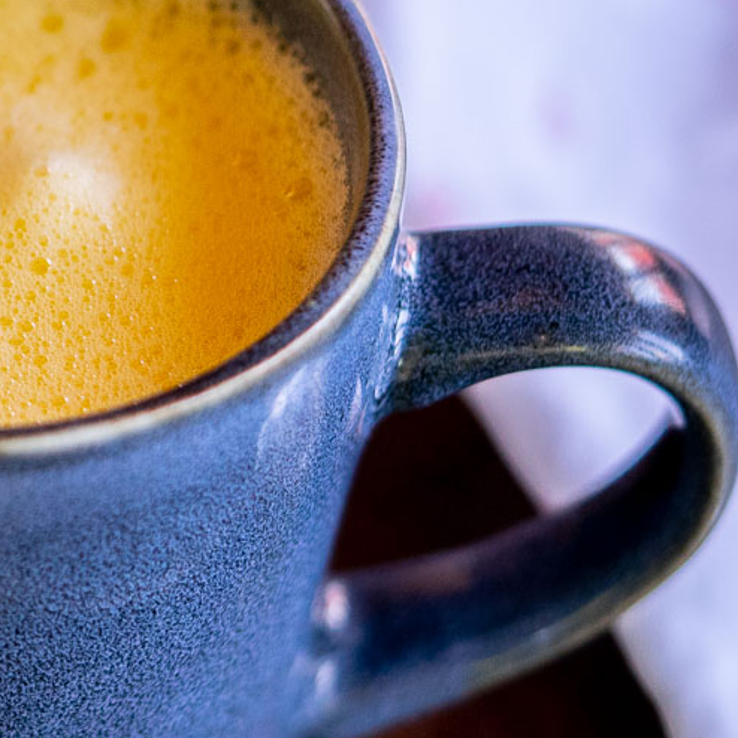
How far into the scene is the mug handle located at (550, 552), counting from the camera? Use a full sentence. The distance from the camera to the mug handle located at (550, 552) is 33.9 cm.
Tell me the distance from the viewpoint to the blue ceramic mug. Use a full sentence. The z-distance from the camera to the blue ceramic mug is 28.2 cm.
Give me the range from the camera to pixel (60, 395). Use a full sentence. The z-distance from the camera to pixel (60, 395) is 30.0 cm.
Estimate the distance from the camera to pixel (589, 392). Use a full sentence. The z-distance from the camera to pixel (589, 392) is 37.7 cm.
Q: distance between pixel (272, 435) and the mug handle located at (550, 552)? Use a full sentence. The 3D distance between pixel (272, 435) and the mug handle located at (550, 552) comes to 6.4 cm.
Kindly provide the distance between pixel (589, 392) and the blue ceramic mug located at (75, 554). Use a full sentence. The vector from pixel (589, 392) to the blue ceramic mug located at (75, 554) has a length of 11.4 cm.
Where along the depth axis is pixel (634, 335), counting from the camera? Use a full sentence. Looking through the camera, pixel (634, 335) is about 30.2 cm away.
Tell me how far into the scene pixel (272, 435) sits, measured from the camera. Use a full sentence. From where the picture was taken, pixel (272, 435) is about 28.6 cm away.
